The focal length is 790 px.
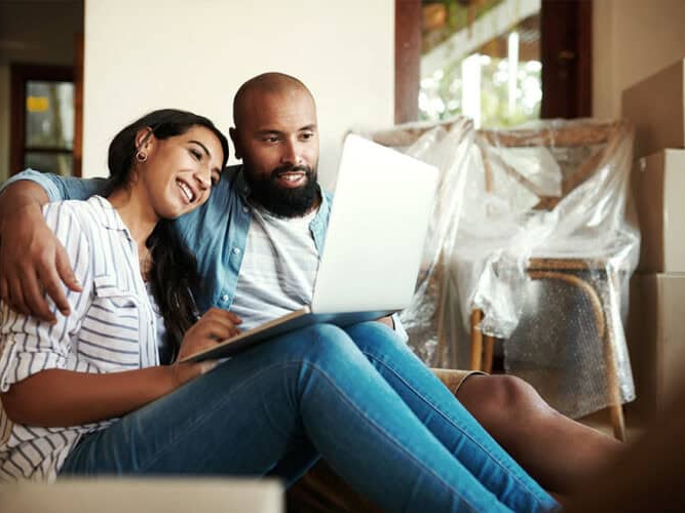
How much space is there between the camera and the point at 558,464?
1050 mm

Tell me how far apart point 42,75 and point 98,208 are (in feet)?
17.1

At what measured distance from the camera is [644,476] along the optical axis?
40 cm

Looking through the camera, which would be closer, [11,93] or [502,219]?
[502,219]

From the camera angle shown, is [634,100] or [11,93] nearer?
[634,100]

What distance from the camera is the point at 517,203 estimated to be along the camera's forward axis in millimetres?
2863

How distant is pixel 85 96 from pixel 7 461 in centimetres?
206

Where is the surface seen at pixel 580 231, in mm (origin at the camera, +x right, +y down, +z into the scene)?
(794, -84, 2655)

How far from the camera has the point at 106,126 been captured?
2.75m

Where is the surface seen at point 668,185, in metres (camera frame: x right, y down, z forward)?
(1.06, -0.23, 2.60)

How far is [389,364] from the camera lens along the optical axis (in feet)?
3.39

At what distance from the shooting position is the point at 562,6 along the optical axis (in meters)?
3.37

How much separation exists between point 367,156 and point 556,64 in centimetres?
271

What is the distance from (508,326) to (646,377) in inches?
22.0

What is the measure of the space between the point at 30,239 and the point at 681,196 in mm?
2257

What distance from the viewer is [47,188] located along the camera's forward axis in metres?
1.12

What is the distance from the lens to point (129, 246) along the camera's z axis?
1053 millimetres

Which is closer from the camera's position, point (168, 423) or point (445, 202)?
point (168, 423)

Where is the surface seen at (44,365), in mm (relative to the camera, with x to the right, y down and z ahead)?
(-331, 122, 878)

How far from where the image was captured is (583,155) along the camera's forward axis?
2888 millimetres

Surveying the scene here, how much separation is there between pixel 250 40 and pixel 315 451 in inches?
82.0

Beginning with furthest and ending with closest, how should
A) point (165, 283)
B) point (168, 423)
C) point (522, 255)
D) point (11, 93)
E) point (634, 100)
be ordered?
point (11, 93) > point (634, 100) > point (522, 255) > point (165, 283) > point (168, 423)

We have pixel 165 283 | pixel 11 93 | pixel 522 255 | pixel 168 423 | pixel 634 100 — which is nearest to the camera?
pixel 168 423
